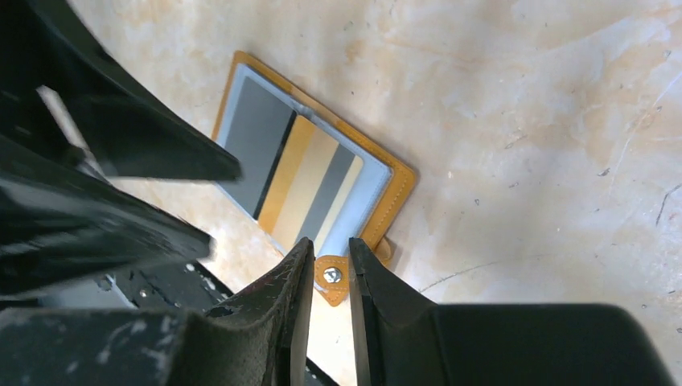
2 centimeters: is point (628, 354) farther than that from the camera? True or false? true
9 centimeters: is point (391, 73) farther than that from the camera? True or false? true
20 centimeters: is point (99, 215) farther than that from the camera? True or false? false
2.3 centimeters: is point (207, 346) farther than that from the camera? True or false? true
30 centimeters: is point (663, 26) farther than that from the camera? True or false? false
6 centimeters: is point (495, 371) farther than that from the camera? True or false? false
